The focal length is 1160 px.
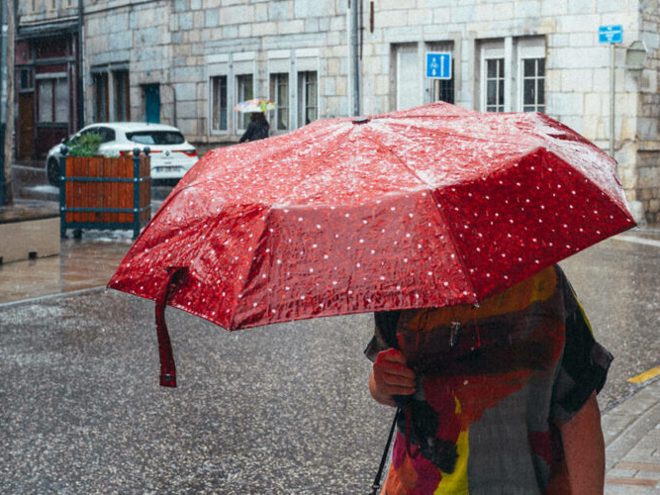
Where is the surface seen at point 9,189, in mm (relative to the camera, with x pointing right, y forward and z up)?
(-5754, 20880, 1039)

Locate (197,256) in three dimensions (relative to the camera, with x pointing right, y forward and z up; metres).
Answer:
(-0.25, 2.16, -0.02)

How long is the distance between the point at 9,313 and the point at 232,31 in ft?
61.7

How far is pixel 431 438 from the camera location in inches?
88.6

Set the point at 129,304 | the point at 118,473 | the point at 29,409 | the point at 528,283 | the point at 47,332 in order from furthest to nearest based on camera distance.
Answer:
the point at 129,304
the point at 47,332
the point at 29,409
the point at 118,473
the point at 528,283

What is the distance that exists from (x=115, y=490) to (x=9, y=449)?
85 cm

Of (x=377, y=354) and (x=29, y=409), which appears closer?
(x=377, y=354)

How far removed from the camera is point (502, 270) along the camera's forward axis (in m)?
2.05

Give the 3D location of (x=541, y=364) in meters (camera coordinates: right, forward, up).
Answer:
(0.41, 2.23, -0.22)

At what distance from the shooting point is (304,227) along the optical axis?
205 cm

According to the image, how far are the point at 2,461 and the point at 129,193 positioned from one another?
10.3 meters

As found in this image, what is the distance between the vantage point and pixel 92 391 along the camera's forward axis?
6666 millimetres

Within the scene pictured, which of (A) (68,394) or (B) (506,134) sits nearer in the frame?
(B) (506,134)

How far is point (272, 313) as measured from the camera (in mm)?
2002

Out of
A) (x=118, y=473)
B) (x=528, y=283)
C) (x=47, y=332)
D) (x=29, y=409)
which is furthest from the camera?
(x=47, y=332)

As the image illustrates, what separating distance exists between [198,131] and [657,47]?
38.5 ft

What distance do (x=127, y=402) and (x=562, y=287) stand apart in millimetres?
4493

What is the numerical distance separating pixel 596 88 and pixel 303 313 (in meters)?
19.5

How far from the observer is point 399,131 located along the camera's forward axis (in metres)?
2.41

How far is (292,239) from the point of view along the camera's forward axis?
6.73ft

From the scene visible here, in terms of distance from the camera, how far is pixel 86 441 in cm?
564

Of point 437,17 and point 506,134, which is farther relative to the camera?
point 437,17

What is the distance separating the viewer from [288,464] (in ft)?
17.2
